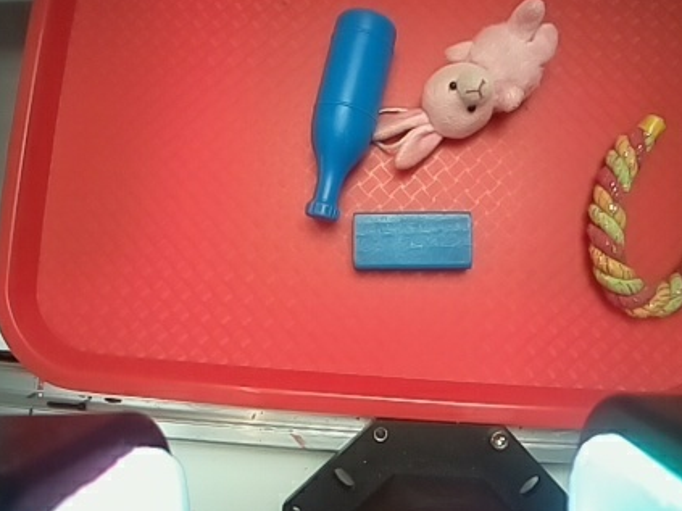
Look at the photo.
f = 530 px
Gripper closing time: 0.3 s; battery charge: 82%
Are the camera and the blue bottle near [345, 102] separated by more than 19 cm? Yes
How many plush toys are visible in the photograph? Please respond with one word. One
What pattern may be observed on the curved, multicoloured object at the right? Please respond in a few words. Twisted, rope-like stripes
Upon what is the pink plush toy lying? The pink plush toy is lying on a red tray.
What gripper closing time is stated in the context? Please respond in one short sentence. The stated gripper closing time is 0.3 s.
